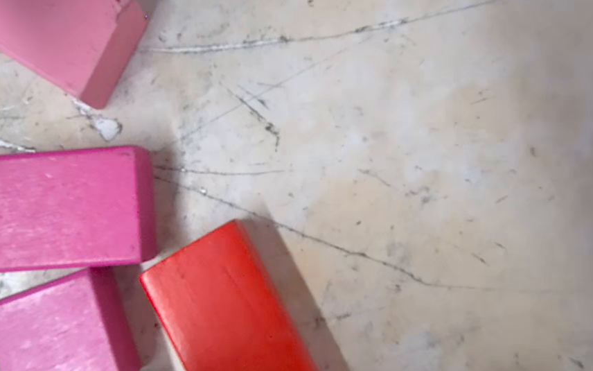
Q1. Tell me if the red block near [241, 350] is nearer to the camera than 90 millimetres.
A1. no

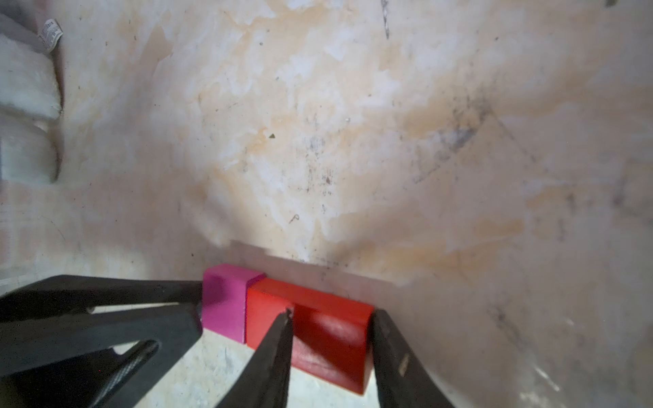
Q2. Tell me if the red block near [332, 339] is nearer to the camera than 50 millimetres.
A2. no

